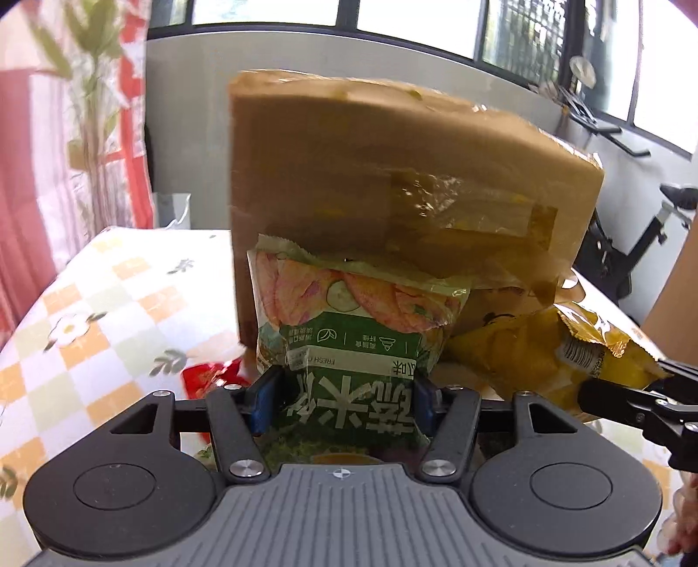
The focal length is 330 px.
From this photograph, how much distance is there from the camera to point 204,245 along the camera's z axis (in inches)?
17.58

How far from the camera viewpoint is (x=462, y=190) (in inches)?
8.02

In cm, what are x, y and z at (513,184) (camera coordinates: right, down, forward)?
(12.1, -8.1, 20.0)

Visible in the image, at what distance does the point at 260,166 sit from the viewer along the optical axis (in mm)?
196

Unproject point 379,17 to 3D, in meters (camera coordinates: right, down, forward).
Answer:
(0.178, -1.353, 1.137)

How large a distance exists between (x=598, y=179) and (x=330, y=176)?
221 mm

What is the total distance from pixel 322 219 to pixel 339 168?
36 mm

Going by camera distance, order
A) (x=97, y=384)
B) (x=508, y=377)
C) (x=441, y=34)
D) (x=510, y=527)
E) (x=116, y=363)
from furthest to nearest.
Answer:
(x=441, y=34)
(x=116, y=363)
(x=97, y=384)
(x=508, y=377)
(x=510, y=527)

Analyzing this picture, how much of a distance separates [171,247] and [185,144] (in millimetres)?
1046

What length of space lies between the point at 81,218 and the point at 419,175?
563 mm

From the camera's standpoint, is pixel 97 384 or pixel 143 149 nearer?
pixel 97 384

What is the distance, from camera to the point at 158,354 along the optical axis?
10.61 inches

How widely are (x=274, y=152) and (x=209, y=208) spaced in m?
1.365

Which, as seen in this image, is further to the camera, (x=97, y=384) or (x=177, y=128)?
(x=177, y=128)

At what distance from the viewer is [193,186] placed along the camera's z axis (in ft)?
4.281

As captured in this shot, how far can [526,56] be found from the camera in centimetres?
134.3

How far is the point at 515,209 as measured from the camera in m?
0.211

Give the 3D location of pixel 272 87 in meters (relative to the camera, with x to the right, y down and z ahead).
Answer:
(-0.043, -0.131, 0.170)

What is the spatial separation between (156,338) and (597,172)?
42.9 centimetres

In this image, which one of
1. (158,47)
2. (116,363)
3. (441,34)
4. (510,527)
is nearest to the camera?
(510,527)

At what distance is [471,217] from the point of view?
21.3 centimetres

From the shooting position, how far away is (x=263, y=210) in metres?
0.212

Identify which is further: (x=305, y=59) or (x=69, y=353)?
(x=305, y=59)
